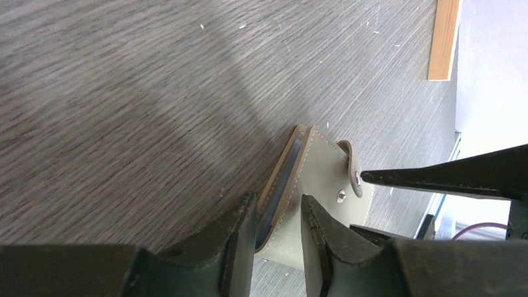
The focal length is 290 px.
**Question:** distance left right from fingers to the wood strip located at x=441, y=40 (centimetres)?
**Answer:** right 19 cm

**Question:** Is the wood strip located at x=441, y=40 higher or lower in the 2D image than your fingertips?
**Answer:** higher

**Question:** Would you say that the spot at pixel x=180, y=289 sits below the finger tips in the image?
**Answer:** yes

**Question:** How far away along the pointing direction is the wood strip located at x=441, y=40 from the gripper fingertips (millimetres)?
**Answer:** 243 mm

